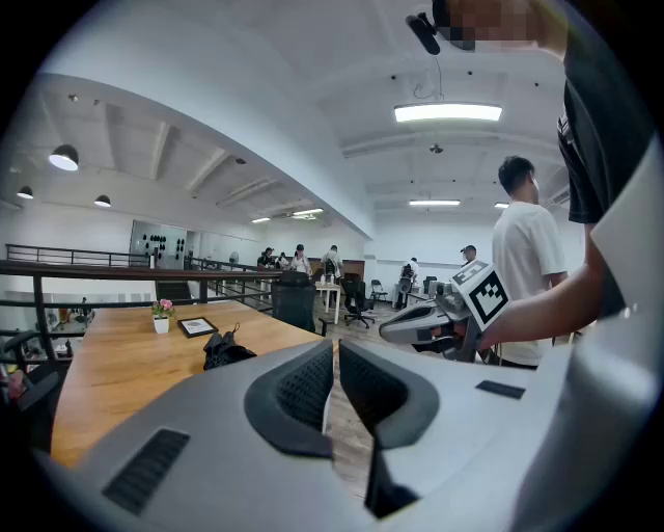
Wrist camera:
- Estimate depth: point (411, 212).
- 4.58 m.
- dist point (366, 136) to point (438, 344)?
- 3.39 m.
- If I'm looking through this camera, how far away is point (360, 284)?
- 2.63 m.
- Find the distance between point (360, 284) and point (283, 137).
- 2.41 m.
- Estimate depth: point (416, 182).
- 3.47 m.
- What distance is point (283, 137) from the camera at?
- 1.52 m.
